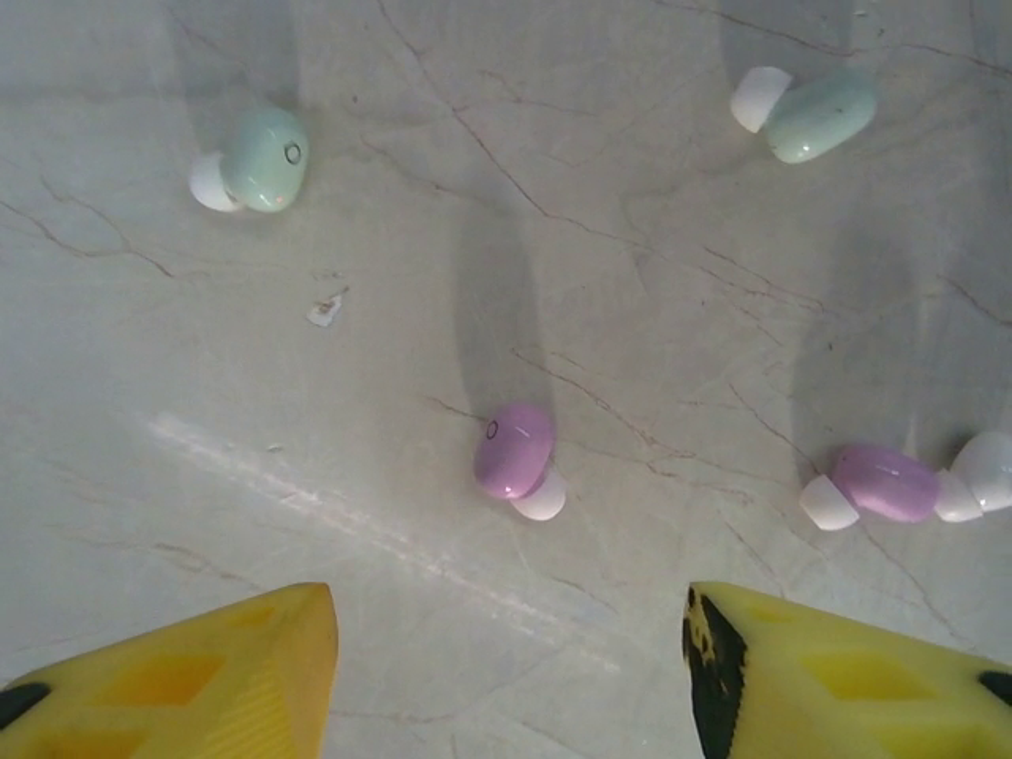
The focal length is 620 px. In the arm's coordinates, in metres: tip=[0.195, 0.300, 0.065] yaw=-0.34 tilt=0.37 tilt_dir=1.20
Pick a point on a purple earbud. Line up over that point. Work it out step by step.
Purple earbud: at (514, 451)
Going straight down, the gripper lands at: (504, 509)
Error right in the image ≈ 0.002 m
Error up in the image ≈ 0.016 m
Image right, in the arm's axes = (cos(yaw), sin(yaw)) = (cos(-0.34), sin(-0.34)) = (0.943, -0.333)
Image up, in the arm's axes = (-sin(yaw), cos(yaw)) = (0.333, 0.943)
Move = error right × image right + error up × image up = 0.002 × (0.943, -0.333) + 0.016 × (0.333, 0.943) = (0.007, 0.014) m
New position = tip + move = (0.195, 0.300) + (0.007, 0.014) = (0.202, 0.314) m
Length of the move = √(0.007² + 0.014²) = 0.016 m
Lined up before the move (within 0.02 m)? 0.016 < 0.02, so yes
